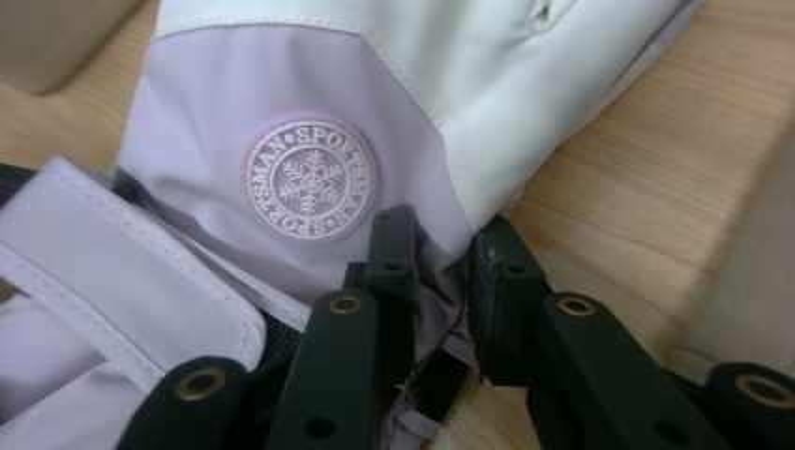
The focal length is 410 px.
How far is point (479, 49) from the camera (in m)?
0.089
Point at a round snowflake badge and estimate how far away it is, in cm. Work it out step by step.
Pixel: (310, 179)
Endpoints: (263, 139), (356, 218)
Apparent size = sqrt((356 - 263)^2 + (218 - 139)^2) = 122 px
Real size ≈ 2.7 cm
Depth = focal length * real size / apparent size = 410 * 2.7 / 122 = 9.1 cm
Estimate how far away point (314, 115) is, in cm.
8.8
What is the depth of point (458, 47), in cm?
8.9
